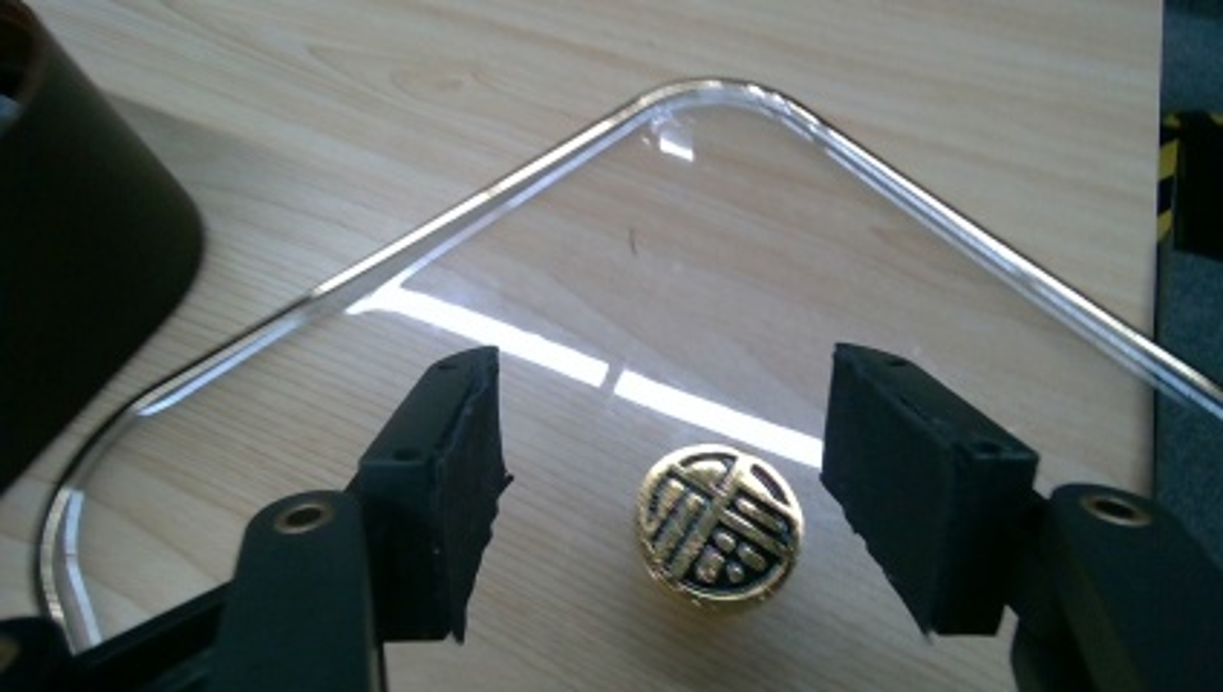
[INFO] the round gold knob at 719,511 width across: 32 millimeters
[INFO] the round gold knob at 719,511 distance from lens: 125 millimeters
